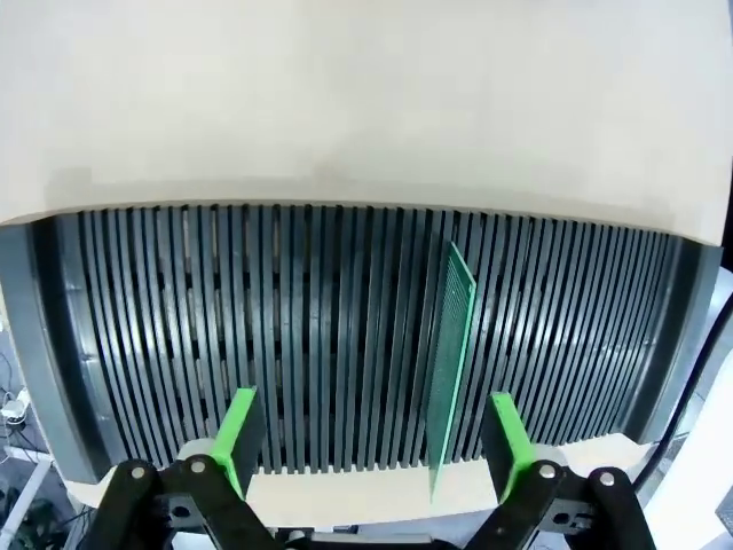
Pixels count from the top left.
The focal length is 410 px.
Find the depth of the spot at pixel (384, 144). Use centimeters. Approx. 21.8 cm.
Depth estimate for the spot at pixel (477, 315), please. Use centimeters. Approx. 23.7 cm.
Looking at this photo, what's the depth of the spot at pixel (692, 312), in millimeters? Approx. 238 mm.
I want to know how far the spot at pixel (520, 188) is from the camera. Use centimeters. Approx. 23.7 cm.
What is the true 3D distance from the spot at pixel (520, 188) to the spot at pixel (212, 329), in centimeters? Approx. 20.1 cm.
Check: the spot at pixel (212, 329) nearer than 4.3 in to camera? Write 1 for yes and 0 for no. 0
